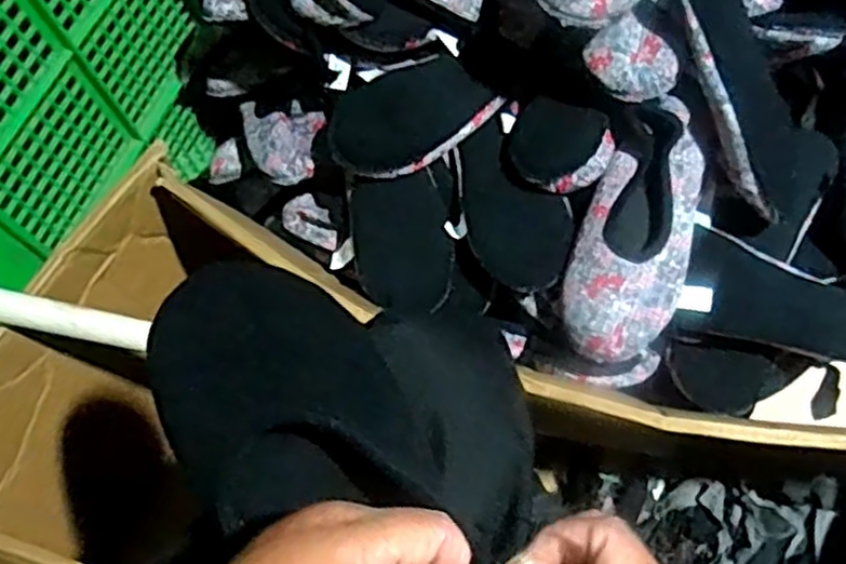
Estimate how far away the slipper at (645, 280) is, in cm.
65.4
